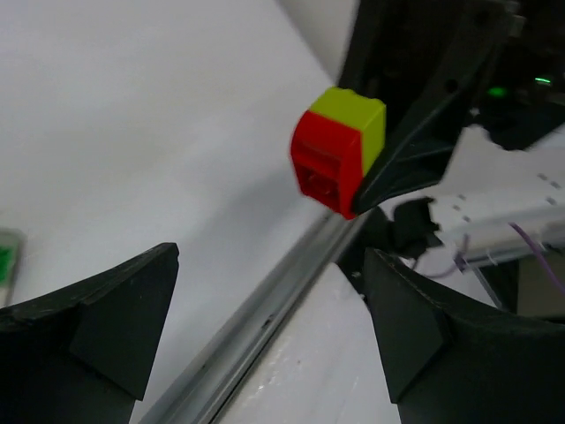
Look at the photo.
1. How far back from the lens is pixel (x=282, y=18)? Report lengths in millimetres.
About 748 millimetres.
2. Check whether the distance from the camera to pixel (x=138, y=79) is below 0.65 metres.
Yep.
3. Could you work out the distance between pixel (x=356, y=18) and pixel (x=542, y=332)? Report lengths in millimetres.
About 203 millimetres.
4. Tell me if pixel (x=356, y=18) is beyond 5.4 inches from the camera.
Yep.
